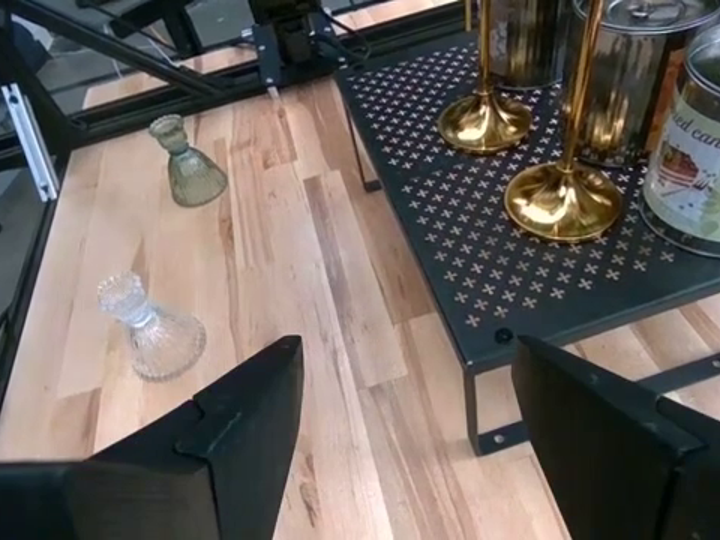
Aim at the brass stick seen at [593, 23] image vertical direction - up
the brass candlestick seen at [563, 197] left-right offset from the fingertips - right: 10 cm
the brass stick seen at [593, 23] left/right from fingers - right: 9 cm
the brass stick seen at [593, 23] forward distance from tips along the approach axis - 15 cm
